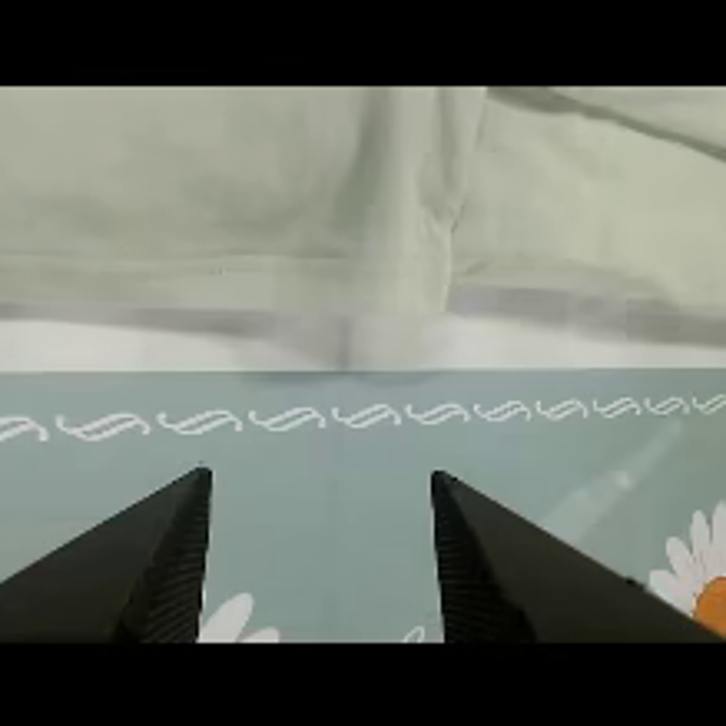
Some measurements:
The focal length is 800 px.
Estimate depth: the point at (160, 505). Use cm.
roughly 10cm
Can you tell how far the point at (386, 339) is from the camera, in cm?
roughly 33cm
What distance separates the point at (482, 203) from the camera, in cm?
roughly 34cm
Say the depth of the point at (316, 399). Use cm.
roughly 31cm
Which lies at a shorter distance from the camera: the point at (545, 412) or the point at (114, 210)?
the point at (114, 210)
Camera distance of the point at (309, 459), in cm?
roughly 31cm
